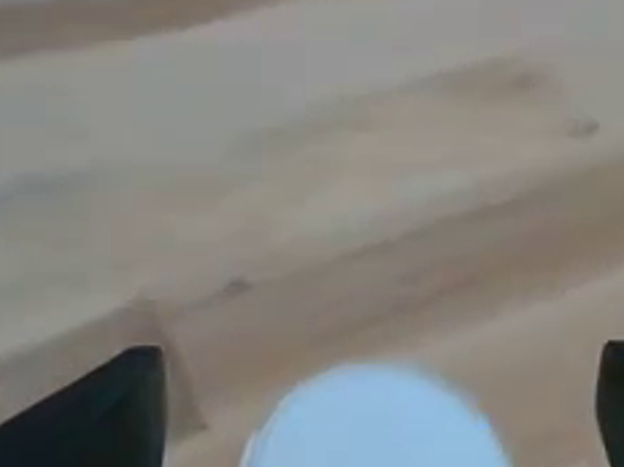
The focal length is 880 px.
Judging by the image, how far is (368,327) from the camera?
0.775 ft

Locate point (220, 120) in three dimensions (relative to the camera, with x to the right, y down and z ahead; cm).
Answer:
(-2.8, -3.4, 26.7)

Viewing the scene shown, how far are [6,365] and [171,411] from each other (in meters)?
0.04

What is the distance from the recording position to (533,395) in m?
0.23

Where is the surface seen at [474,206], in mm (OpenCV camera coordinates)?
(49, -8, 267)

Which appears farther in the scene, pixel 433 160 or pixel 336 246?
pixel 433 160

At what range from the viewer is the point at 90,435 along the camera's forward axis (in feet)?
0.26

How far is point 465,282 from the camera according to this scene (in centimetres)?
25.1

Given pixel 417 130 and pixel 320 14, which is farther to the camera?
pixel 320 14

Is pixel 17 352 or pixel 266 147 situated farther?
pixel 266 147

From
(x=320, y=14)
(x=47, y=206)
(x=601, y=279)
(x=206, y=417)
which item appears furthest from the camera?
(x=320, y=14)

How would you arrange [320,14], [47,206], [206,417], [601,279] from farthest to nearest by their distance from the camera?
[320,14], [601,279], [47,206], [206,417]

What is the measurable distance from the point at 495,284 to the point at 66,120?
13.4cm

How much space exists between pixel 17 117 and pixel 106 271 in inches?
2.29

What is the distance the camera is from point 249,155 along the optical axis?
26.2 centimetres

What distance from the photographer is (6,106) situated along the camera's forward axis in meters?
0.26

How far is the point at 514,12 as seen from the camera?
32.1 cm

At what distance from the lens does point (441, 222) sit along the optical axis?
0.857ft

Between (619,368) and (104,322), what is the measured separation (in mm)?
152

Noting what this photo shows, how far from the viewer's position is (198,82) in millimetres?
273

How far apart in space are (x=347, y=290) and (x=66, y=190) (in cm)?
8.3

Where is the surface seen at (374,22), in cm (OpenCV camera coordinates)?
(2.1, -7.3, 30.3)

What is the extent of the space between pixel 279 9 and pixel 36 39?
81 millimetres
